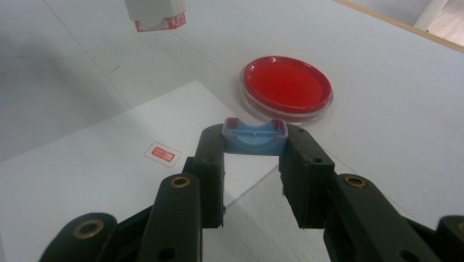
Please estimate the real-world length of the blue stamp cap, taking its longest visible dimension.
22mm.
what depth is the blue stamp cap at
a) 54mm
b) 83mm
b
What's the actual width across the blue stamp cap?
11mm.
